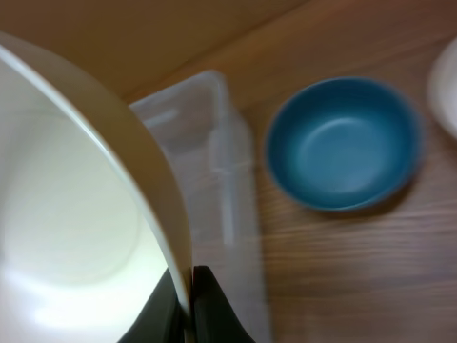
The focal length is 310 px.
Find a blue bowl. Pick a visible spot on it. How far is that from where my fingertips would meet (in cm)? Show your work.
Where the fingertips would meet: pixel (184, 283), depth: about 9.5 cm
Blue bowl: pixel (345, 142), depth: about 40.7 cm
Ahead = object depth - fingertip depth = 40.7 - 9.5 = 31.2 cm
Right of the fingertips: about 21.3 cm
Down from the fingertips: about -7.2 cm
Total distance = sqrt(ahead^2 + right^2 + down^2) = sqrt(31.2^2 + 21.3^2 + (-7.2)^2) = 38.5 cm
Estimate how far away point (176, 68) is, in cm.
64.8
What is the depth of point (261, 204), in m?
0.45
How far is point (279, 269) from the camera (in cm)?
41.4
